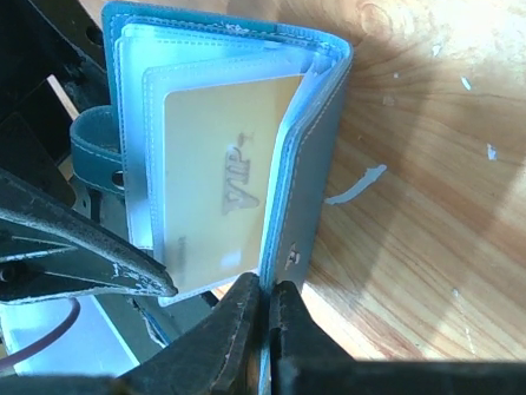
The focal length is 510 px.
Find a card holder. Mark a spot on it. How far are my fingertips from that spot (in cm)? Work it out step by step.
Where the fingertips would meet: pixel (266, 286), depth ≈ 14.9 cm
Card holder: pixel (203, 56), depth ≈ 15.3 cm
Ahead = object depth − fingertip depth = 15.3 − 14.9 = 0.4 cm
Right of the fingertips ≈ -1.9 cm
Down from the fingertips ≈ -6.9 cm
Total distance = √(ahead² + right² + down²) = √(0.4² + (-1.9)² + (-6.9)²) = 7.2 cm
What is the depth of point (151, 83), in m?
0.136
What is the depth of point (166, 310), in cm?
33.8
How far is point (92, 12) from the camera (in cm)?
32.4
